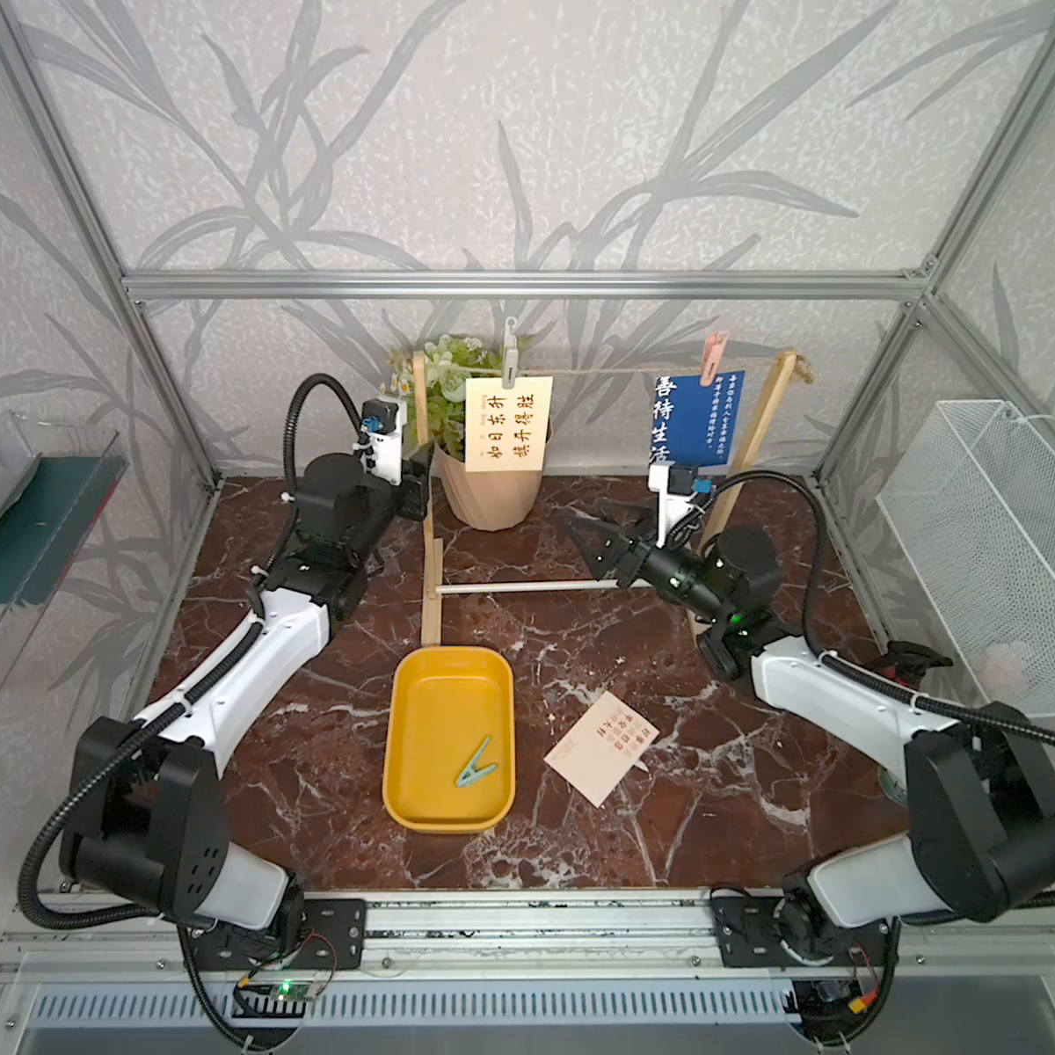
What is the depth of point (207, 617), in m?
1.031
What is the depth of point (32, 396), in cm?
81.2
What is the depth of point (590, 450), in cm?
123.0
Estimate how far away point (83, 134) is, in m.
0.818
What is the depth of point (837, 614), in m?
1.037
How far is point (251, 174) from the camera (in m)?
0.860
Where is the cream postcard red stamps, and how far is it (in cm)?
(609, 738), 89.8 cm
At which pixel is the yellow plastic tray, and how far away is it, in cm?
(442, 705), 92.1 cm
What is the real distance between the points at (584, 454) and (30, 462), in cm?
87.3
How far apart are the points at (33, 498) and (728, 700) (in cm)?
94.1
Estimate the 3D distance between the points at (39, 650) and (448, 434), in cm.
61.7
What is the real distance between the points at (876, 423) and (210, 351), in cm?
114.4
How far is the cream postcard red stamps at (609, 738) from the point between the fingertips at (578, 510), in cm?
34.4
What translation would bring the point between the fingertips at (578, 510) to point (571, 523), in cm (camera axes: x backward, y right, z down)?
4.0, -1.4, 1.6
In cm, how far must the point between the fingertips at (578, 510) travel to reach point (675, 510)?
11.9
